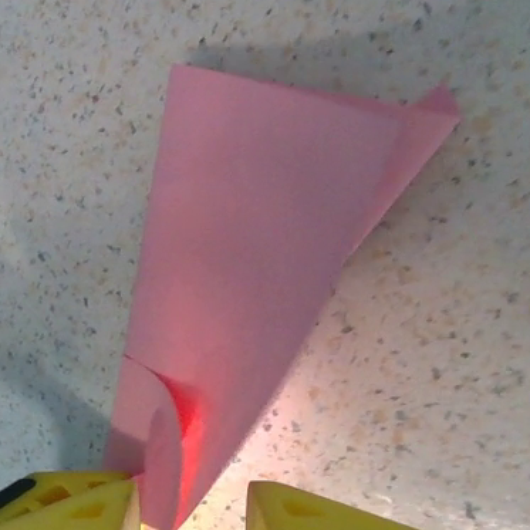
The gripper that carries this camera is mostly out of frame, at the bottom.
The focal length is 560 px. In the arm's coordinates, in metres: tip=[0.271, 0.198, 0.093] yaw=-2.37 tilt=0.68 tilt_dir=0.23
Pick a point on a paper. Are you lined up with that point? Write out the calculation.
Paper: pixel (253, 242)
Going straight down, the gripper lands at: (357, 390)
Error right in the image ≈ -0.032 m
Error up in the image ≈ 0.043 m
Image right, in the arm's axes = (cos(yaw), sin(yaw)) = (cos(-2.37), sin(-2.37)) = (-0.717, -0.697)
Image up, in the arm's axes = (-sin(yaw), cos(yaw)) = (0.697, -0.717)
Move = error right × image right + error up × image up = -0.032 × (-0.717, -0.697) + 0.043 × (0.697, -0.717) = (0.053, -0.009) m
New position = tip + move = (0.271, 0.198) + (0.053, -0.009) = (0.324, 0.189) m
Distance to move = √(0.053² + (-0.009)²) = 0.054 m
Lined up (within 0.02 m)? 0.054 ≥ 0.02, so no
